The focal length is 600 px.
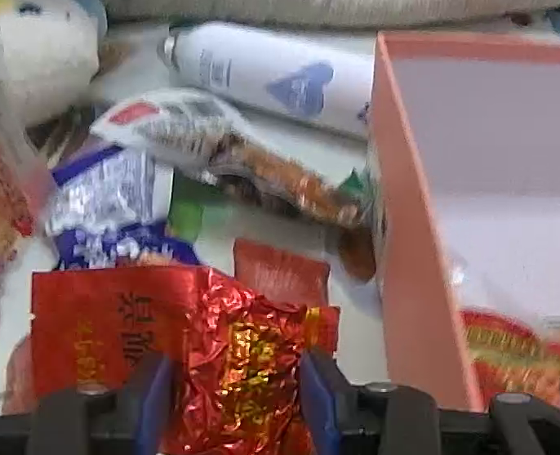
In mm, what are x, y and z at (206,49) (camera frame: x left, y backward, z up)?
(56, -450, 137)

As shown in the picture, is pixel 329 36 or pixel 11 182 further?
pixel 329 36

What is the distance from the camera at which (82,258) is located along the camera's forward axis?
13.09 inches

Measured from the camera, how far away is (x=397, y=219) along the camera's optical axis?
276 millimetres

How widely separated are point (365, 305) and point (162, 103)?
0.669 ft

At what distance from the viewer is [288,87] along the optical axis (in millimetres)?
429

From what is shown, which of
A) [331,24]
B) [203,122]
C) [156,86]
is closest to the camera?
[203,122]

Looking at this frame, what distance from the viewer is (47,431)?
78mm

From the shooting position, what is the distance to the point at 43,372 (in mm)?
161

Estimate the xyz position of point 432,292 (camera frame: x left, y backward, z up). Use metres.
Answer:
(-0.054, -0.210, -0.023)

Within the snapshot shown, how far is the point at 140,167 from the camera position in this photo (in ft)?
1.208

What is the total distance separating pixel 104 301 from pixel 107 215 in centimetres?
20.2

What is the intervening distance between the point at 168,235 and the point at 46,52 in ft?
0.549

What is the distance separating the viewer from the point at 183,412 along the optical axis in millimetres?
137

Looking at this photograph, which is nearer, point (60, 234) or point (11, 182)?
point (11, 182)

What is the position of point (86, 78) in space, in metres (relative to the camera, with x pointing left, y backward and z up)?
(0.149, -0.442, 0.116)

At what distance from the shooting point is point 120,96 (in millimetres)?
488

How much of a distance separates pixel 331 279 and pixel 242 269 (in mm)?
56

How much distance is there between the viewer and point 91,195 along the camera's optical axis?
359 millimetres

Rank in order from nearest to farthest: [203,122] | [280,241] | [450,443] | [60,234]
[450,443]
[60,234]
[280,241]
[203,122]

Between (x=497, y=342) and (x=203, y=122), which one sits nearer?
(x=497, y=342)

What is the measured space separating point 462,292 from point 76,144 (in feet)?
0.974

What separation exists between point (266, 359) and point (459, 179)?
28.2 cm
